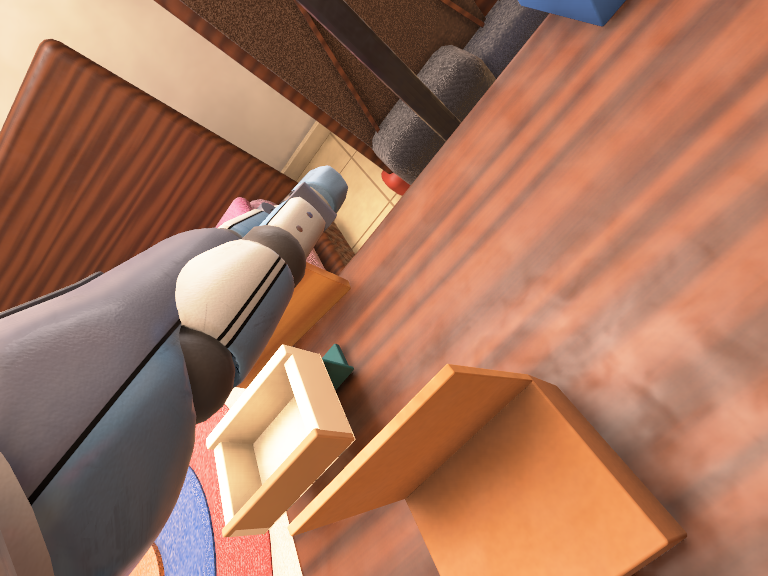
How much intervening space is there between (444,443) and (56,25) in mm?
2213

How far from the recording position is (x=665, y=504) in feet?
0.823

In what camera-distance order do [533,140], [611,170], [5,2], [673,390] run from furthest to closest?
[5,2]
[533,140]
[611,170]
[673,390]

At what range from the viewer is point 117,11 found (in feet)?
5.610

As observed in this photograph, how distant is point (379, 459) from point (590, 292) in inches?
8.01

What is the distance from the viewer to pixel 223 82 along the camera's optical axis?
2.014m

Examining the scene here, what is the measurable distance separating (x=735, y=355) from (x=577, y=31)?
32.0cm

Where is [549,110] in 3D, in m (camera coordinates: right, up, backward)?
(0.153, 0.164, -0.396)

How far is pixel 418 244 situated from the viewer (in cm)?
45.8

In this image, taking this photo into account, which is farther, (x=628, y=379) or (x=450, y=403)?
(x=628, y=379)

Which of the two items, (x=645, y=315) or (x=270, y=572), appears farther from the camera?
(x=270, y=572)

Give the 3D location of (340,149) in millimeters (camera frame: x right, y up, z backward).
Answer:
(-220, 701, -2173)

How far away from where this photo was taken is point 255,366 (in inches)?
22.02

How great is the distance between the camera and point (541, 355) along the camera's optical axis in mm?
329

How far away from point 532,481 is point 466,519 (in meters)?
0.053

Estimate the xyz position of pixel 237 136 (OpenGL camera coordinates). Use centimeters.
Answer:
(-74.7, 77.2, -218.9)

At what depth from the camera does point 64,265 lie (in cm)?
163.3

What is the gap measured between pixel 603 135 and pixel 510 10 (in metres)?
1.219

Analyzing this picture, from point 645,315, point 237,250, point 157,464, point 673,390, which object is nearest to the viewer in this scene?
point 157,464

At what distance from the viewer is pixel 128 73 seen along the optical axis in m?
1.847

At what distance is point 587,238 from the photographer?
1.094 ft

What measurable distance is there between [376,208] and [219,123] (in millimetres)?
960

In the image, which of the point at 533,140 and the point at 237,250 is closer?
the point at 237,250
